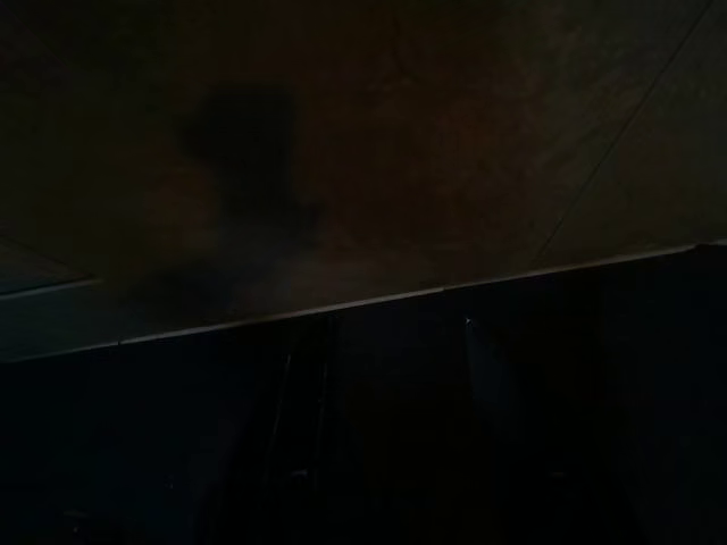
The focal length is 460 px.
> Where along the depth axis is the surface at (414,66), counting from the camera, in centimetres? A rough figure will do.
24 cm
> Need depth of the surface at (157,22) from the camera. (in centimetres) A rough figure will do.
20 cm
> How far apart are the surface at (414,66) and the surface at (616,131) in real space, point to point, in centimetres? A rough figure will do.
17 cm
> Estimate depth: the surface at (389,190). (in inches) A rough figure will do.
14 in
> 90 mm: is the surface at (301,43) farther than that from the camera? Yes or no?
Yes
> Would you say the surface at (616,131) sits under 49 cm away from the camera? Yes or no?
Yes
